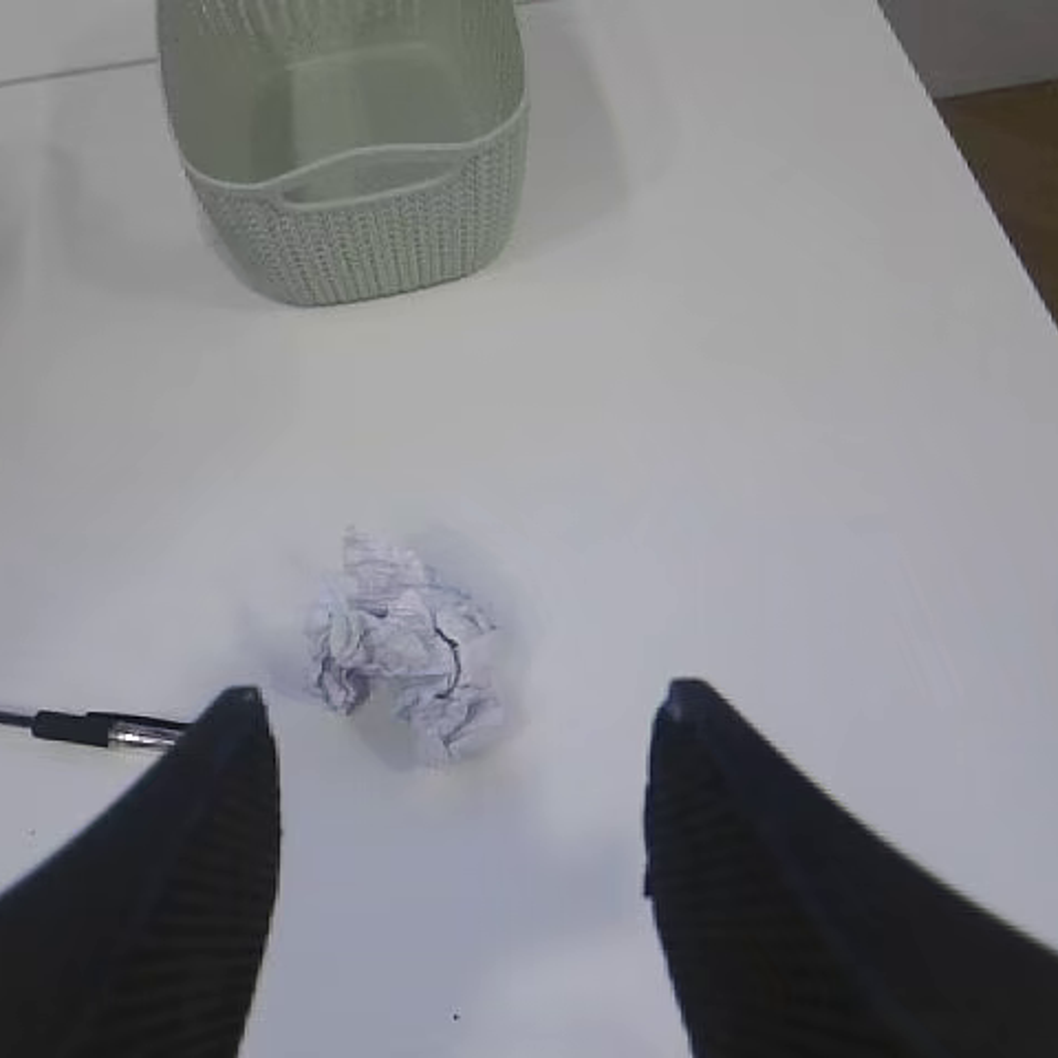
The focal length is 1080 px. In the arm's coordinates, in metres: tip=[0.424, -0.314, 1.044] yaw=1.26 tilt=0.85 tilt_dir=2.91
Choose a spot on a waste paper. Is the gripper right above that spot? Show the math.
Waste paper: pixel (400, 640)
Spot straight below the gripper: (512, 887)
Offset right in the image ~ -0.036 m
Offset up in the image ~ 0.079 m
Image right, in the arm's axes = (cos(yaw), sin(yaw)) = (cos(1.26), sin(1.26)) = (0.306, 0.952)
Image up, in the arm's axes = (-sin(yaw), cos(yaw)) = (-0.952, 0.306)
Move = offset right * image right + offset up * image up = -0.036 * (0.306, 0.952) + 0.079 * (-0.952, 0.306) = (-0.086, -0.010) m
Goal = tip + move = (0.424, -0.314) + (-0.086, -0.010) = (0.338, -0.324) m
Distance to move = sqrt((-0.086)**2 + (-0.010)**2) = 0.087 m
Lined up (within 0.02 m)? 0.087 >= 0.02, so no
